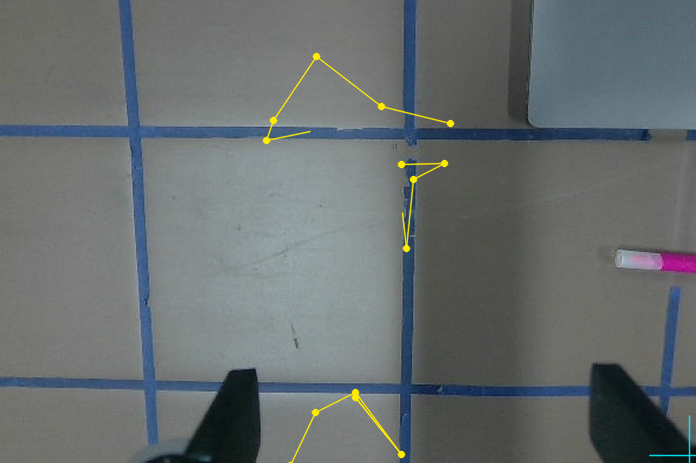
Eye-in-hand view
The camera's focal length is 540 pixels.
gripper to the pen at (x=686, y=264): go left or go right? Right.
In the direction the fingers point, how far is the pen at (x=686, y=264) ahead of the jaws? 30.7 cm.
